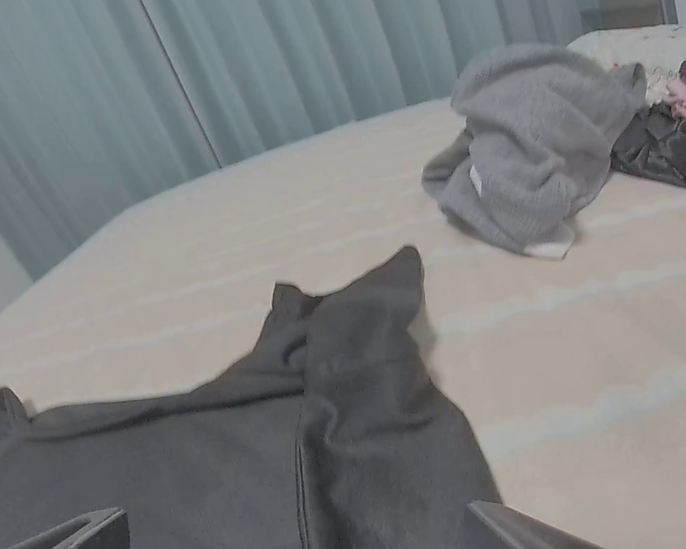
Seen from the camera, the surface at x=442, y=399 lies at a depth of 0.16 metres.
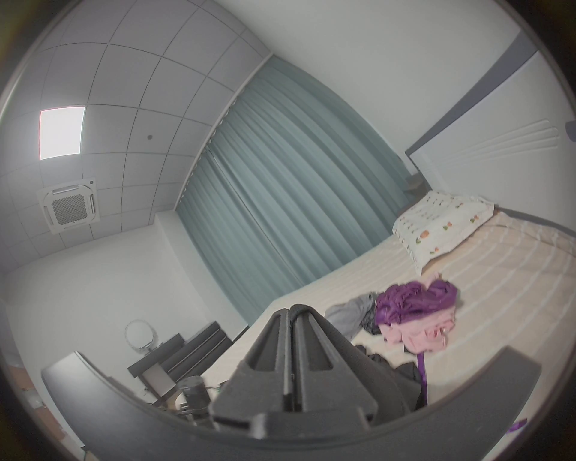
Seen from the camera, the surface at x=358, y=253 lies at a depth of 1.56 metres.
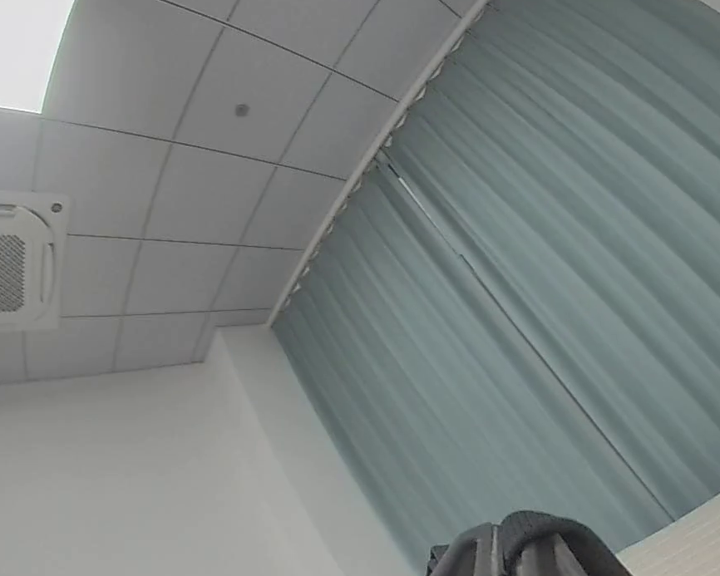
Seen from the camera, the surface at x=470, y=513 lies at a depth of 2.12 metres.
